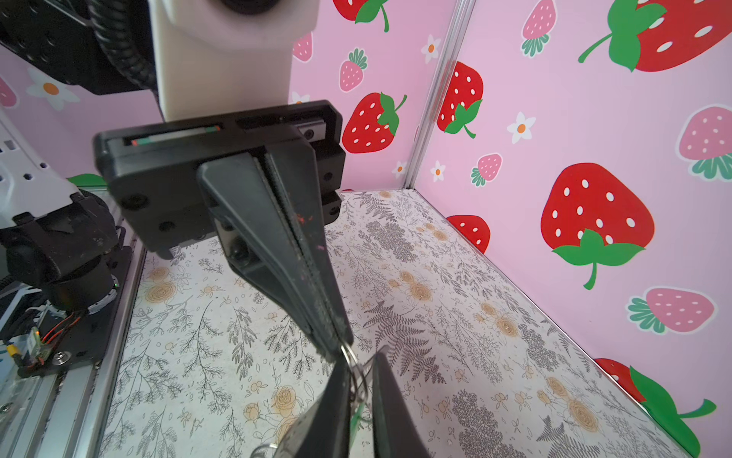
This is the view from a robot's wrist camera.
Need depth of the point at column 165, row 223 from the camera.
12 cm
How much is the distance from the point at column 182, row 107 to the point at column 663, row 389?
72 cm
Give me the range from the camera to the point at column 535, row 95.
56 cm
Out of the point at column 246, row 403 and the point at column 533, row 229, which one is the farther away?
the point at column 533, row 229
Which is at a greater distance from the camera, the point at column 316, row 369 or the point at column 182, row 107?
the point at column 316, row 369
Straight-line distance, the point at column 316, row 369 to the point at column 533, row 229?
54 cm
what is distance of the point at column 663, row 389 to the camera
42 cm
